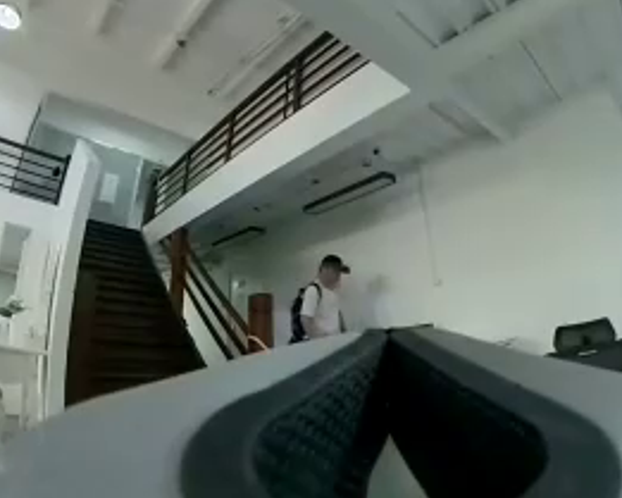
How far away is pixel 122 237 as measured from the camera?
4969mm

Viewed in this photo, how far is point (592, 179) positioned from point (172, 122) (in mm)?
5601

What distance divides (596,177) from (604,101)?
0.671 meters

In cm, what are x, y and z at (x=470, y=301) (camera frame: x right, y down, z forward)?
(133.9, 49.6, 293.7)

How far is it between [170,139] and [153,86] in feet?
2.858

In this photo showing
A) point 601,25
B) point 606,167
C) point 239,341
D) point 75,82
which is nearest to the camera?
point 601,25

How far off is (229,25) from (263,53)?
56.7 cm

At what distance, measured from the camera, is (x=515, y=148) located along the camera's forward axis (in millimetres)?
2710

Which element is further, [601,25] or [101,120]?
[101,120]

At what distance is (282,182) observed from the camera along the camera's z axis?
11.176ft

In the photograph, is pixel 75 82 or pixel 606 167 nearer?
pixel 606 167

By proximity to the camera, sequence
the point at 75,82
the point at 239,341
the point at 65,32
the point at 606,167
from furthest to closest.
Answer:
the point at 75,82 > the point at 65,32 > the point at 239,341 > the point at 606,167

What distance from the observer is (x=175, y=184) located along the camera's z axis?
5.286m

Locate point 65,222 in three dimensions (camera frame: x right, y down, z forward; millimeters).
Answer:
(-1795, -109, 2477)

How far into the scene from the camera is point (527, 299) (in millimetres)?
2568

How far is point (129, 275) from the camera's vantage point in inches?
171.88

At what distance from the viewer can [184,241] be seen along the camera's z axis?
4528 mm

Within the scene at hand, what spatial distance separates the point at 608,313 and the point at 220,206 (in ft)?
12.285

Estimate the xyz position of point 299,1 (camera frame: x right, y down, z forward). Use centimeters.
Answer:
(-9.5, -114.2, 142.3)

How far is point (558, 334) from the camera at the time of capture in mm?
1747

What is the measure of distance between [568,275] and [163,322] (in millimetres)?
3879

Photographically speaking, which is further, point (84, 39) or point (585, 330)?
point (84, 39)

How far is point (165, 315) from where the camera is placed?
4060 millimetres
